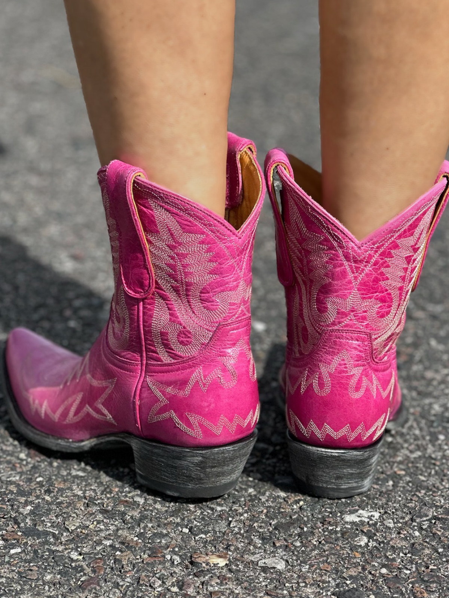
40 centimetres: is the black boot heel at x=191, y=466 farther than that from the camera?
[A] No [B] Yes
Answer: B
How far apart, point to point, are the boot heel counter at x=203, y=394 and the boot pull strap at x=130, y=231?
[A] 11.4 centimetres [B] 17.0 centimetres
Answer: A
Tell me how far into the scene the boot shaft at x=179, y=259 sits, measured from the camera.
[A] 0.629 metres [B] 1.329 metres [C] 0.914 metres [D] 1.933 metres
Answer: A
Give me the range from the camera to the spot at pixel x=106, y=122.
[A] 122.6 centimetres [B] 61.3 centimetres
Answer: B
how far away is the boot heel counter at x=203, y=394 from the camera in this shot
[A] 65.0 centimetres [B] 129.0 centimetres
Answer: A
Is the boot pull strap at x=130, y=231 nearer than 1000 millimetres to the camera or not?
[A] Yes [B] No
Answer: A
